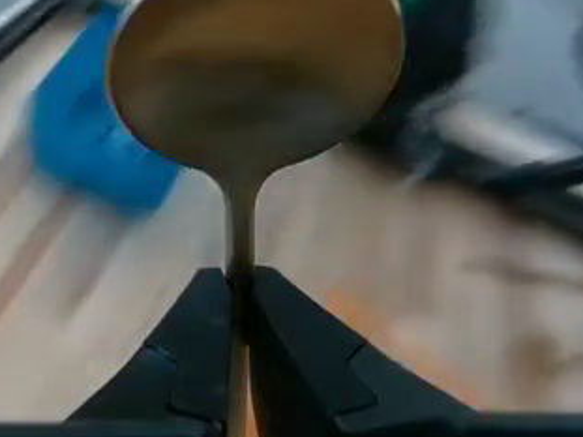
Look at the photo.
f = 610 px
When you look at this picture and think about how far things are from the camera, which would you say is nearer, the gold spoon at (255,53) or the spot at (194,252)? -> The gold spoon at (255,53).
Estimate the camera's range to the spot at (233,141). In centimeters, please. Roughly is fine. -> 9 cm.
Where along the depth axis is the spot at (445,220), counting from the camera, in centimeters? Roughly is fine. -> 63 cm.
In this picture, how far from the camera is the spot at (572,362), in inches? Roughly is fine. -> 22 in.
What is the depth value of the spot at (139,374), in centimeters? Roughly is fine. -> 7 cm.
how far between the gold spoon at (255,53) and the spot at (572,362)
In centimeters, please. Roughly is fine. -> 54 cm.
